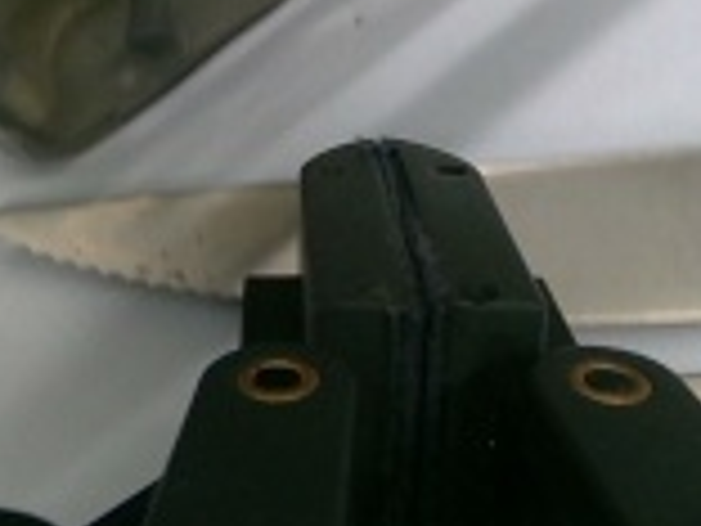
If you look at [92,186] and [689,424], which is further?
[92,186]

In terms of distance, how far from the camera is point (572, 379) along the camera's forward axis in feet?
0.246

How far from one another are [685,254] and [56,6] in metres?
0.071

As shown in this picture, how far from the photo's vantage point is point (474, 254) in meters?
0.085

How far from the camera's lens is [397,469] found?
0.082 meters

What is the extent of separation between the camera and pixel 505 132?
13.0 cm

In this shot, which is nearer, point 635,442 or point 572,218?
point 635,442

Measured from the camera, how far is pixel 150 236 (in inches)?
4.98

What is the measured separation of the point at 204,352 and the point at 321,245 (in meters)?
0.042

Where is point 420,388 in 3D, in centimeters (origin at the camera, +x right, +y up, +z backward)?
(0.5, -1.0, -8.0)

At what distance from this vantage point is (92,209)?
0.128 metres

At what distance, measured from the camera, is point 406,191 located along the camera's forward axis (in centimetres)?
9.5

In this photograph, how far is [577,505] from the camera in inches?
2.64

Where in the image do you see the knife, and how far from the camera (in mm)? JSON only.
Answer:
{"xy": [694, 227], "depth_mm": 112}

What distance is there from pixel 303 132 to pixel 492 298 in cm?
5.9

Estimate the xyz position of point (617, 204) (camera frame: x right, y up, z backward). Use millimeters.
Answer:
(29, 6, -106)

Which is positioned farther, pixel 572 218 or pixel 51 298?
pixel 51 298
